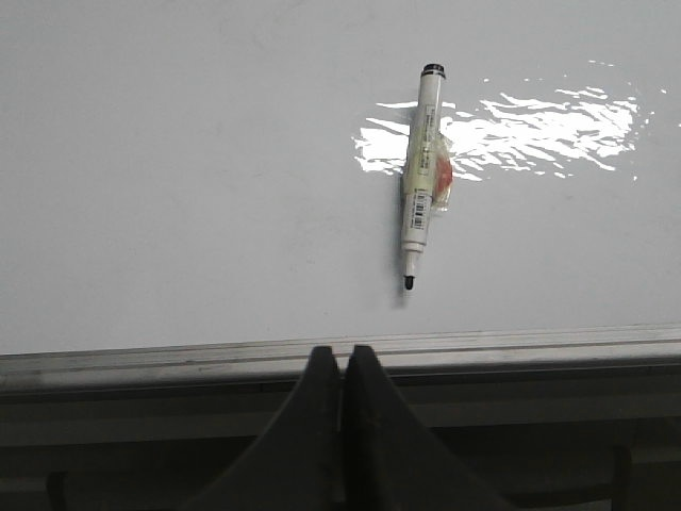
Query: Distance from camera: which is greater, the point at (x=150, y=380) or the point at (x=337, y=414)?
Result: the point at (x=150, y=380)
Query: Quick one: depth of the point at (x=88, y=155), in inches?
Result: ~12.9 inches
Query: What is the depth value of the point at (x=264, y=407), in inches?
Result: ~12.0 inches
